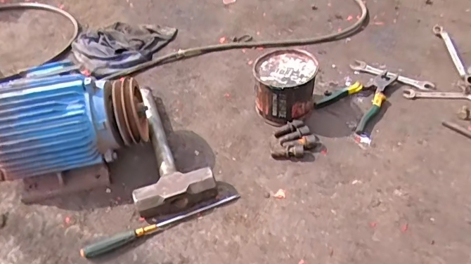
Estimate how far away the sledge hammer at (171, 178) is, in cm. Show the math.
Edge pixels: (147, 88), (147, 217)
True size parallel to the image plane: about 24.8 cm
Apparent size = 217 - 88 = 129 px
Focal length: about 400 px
Depth = focal length * true size / apparent size = 400 * 24.8 / 129 = 76.9 cm
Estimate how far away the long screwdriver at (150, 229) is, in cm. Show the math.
Edge pixels: (80, 256), (239, 195)
True size parallel to the image plane: about 27.9 cm
Apparent size = sqrt((239 - 80)^2 + (256 - 195)^2) = 170 px
Depth = focal length * true size / apparent size = 400 * 27.9 / 170 = 65.6 cm
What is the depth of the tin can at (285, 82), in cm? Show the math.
Edge pixels: (282, 49), (282, 125)
True size parallel to the image plane: about 15.3 cm
Apparent size = 125 - 49 = 76 px
Depth = focal length * true size / apparent size = 400 * 15.3 / 76 = 80.5 cm
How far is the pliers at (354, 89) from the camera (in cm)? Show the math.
Edge pixels: (390, 74), (357, 131)
True size parallel to the image plane: about 13.8 cm
Apparent size = sqrt((390 - 357)^2 + (131 - 74)^2) = 66 px
Depth = focal length * true size / apparent size = 400 * 13.8 / 66 = 83.6 cm
